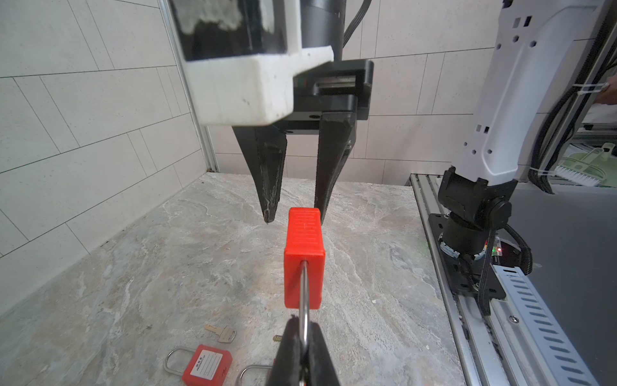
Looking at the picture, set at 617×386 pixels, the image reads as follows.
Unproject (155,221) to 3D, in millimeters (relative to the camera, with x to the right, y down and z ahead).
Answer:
(-412, 72, 554)

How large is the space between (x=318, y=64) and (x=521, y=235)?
0.549 m

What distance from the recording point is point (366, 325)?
31.0cm

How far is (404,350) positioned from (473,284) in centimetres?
15.7

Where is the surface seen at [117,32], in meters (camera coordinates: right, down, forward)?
(-0.470, -0.368, 0.526)

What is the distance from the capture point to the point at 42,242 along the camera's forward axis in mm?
407

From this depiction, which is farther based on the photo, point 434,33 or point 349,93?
point 434,33

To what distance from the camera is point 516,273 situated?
0.374m

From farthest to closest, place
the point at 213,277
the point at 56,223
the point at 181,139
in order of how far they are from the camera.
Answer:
1. the point at 181,139
2. the point at 56,223
3. the point at 213,277

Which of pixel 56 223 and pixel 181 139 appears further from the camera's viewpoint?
pixel 181 139

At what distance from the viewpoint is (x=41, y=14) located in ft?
1.319

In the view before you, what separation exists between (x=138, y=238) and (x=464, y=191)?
0.677 m

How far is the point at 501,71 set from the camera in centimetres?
27.3

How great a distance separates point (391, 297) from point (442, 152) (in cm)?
48.1

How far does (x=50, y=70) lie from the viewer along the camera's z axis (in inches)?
16.38

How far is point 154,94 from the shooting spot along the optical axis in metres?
0.627

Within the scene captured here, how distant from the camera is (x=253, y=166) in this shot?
6.29 inches

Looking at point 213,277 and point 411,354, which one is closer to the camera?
point 411,354

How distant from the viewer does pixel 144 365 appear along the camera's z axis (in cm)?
27.0

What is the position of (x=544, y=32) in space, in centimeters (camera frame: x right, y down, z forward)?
(23.5, -15.0, 24.0)

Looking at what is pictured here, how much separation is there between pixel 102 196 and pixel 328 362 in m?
0.683

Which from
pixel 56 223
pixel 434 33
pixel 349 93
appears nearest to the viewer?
pixel 349 93

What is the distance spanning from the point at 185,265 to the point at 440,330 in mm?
453
